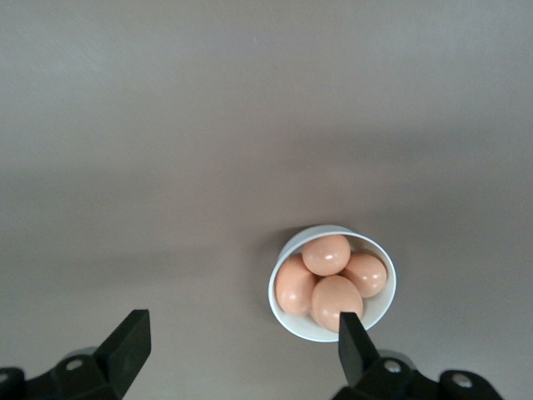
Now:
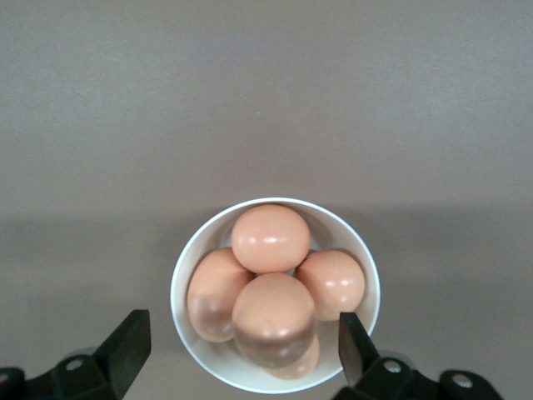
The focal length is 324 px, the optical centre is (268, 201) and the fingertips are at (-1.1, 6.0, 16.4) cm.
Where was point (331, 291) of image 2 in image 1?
[367, 282]
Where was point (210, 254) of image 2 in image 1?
[287, 263]
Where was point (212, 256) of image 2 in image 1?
[289, 263]
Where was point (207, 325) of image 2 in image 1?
[291, 306]
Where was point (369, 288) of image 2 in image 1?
[389, 277]
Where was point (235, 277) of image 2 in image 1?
[307, 278]
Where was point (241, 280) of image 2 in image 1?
[310, 280]
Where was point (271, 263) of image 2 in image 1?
[330, 270]
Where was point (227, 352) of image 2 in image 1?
[301, 320]
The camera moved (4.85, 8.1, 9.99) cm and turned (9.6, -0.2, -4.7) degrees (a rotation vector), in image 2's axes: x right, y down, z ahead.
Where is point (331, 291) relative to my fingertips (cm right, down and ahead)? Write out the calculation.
Match in image 1: (367, 282)
Lens distortion: small
Without the rotation = (367, 282) rotated by (-9.6, 0.2, 4.7) degrees = (365, 352)
Parallax in y = 352 - 291 = 61 px
Pixels from centre = 352 - 201 = 151 px
Depth = (focal length · move down - pixels from centre · move ahead) / parallax = (324 · 8.1 - 151 · 9.99) / 61 = (2624.4 - 1508.49) / 61 = 1115.91 / 61 = 18.3 cm
Right of the camera = (x - centre x) · depth / focal length = (331 - 268) · 18.3 / 324 = 3.6 cm
Down from the camera = (y - centre y) · depth / focal length = (291 - 201) · 18.3 / 324 = 5.1 cm
From the fingertips = (right, down, depth) - fingertips = (3.6, 5.1, 18.3) - (-1.1, 6.0, 16.4) = (4.7, -0.9, 1.9) cm
Is that point where the fingertips would close? no
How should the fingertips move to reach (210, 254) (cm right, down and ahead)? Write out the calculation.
Match in image 1: (287, 263)
Lens distortion: small
Without the rotation = (287, 263) rotated by (-9.6, 0.2, 4.7) degrees = (281, 323)
Parallax in x = 281 - 210 = 71 px
Pixels from centre = 281 - 268 = 13 px
Depth = (focal length · move right - pixels from centre · move ahead) / parallax = (324 · 4.85 - 13 · 9.99) / 71 = (1571.4 - 129.87) / 71 = 1441.53 / 71 = 20.3 cm
Right of the camera = (x - centre x) · depth / focal length = (210 - 268) · 20.3 / 324 = -3.6 cm
Down from the camera = (y - centre y) · depth / focal length = (254 - 201) · 20.3 / 324 = 3.3 cm
From the fingertips = (right, down, depth) - fingertips = (-3.6, 3.3, 20.3) - (-1.1, 6.0, 16.4) = (-2.5, -2.7, 3.9) cm
Is that point where the fingertips would close? no
